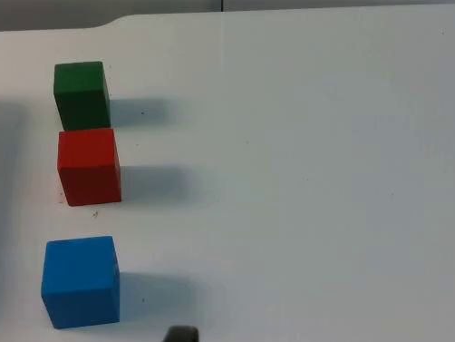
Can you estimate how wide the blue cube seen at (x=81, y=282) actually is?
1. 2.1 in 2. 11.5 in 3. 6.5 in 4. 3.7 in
1. 2.1 in
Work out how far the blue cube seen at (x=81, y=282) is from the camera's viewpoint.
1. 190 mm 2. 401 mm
2. 401 mm
